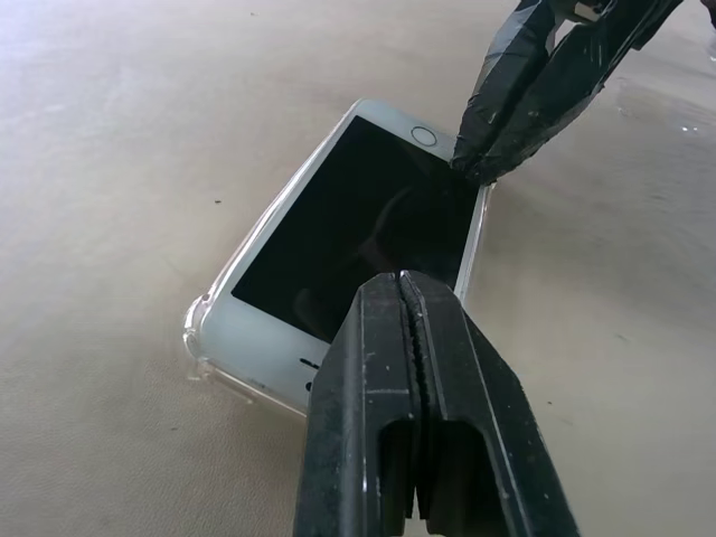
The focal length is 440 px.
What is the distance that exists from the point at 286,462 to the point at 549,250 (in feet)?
0.340

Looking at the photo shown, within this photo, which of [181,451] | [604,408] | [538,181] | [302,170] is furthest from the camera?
[538,181]

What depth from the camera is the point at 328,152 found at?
0.462ft

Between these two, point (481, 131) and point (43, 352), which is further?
point (481, 131)

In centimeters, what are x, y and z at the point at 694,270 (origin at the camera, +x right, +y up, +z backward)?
(11.4, 0.0, -14.8)

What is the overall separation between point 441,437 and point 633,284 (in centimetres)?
11.4

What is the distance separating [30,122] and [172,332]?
0.096 meters

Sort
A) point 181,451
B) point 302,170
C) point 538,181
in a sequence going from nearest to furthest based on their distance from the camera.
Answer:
point 181,451 < point 302,170 < point 538,181

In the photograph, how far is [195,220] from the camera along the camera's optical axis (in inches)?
4.98

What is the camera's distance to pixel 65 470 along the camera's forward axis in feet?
0.271

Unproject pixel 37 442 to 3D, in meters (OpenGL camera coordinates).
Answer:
(-0.062, -0.034, -0.085)

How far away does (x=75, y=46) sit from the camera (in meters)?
0.171

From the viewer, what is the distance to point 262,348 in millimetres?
100

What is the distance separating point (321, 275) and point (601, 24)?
0.355ft

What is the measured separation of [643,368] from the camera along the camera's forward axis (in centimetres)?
12.0

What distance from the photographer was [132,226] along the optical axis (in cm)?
12.2

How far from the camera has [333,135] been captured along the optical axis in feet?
0.480

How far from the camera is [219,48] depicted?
18.6 cm

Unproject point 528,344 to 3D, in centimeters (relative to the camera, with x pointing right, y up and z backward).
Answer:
(4.6, -2.0, -11.9)

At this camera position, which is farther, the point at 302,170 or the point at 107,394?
the point at 302,170

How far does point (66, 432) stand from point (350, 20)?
0.213 m

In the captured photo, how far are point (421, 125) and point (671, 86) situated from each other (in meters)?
0.174

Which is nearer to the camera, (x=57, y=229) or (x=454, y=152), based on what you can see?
(x=57, y=229)
